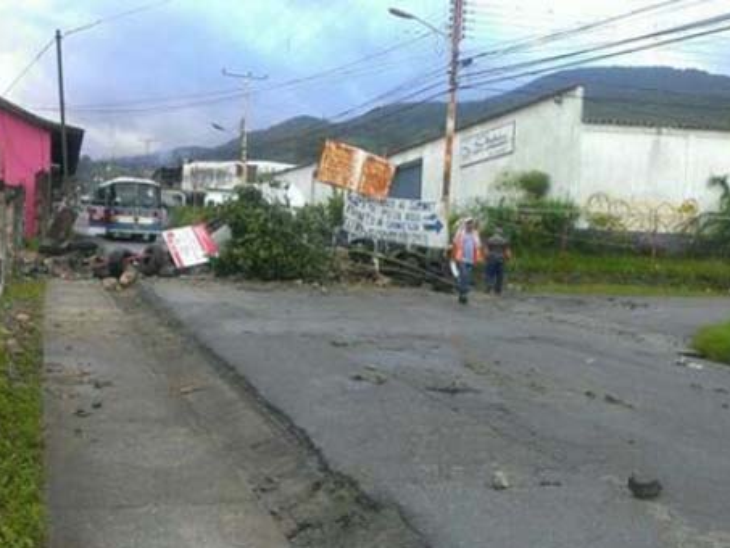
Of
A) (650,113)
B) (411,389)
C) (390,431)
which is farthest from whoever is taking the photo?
(650,113)

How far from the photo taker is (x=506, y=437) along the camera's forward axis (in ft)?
29.8

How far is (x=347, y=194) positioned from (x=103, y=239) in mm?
13660

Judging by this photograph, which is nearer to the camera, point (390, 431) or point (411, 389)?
point (390, 431)

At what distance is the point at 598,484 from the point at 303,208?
21269 millimetres

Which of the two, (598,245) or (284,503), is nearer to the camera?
(284,503)

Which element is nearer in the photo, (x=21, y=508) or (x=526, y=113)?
(x=21, y=508)

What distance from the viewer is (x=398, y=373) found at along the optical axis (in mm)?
12472

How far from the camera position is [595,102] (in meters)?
44.8

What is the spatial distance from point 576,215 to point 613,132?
3.29 meters

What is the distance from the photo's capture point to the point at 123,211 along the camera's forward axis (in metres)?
40.7

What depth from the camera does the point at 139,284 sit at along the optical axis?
79.9ft

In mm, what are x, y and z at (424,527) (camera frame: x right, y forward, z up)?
(343, 6562, -1461)

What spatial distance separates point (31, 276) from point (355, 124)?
39.1 metres

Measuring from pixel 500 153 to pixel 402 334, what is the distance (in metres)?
21.7

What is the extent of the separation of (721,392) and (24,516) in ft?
27.7

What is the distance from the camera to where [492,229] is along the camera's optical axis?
3229 centimetres

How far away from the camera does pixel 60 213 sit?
3725 cm

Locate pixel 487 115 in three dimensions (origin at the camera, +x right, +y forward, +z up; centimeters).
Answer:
(411, 3840, 534)

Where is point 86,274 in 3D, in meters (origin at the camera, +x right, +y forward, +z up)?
(-6.89, 27.92, -0.02)

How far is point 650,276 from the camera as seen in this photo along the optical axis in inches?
1299

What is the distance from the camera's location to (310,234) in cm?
2760

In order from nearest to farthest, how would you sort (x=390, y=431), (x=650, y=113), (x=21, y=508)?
1. (x=21, y=508)
2. (x=390, y=431)
3. (x=650, y=113)
